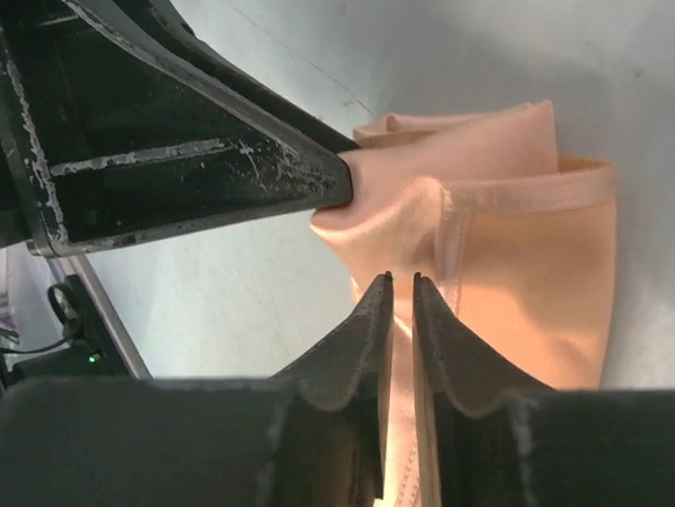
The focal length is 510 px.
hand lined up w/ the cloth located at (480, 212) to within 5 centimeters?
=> yes
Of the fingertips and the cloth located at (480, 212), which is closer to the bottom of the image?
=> the fingertips
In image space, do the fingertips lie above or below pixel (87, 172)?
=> below
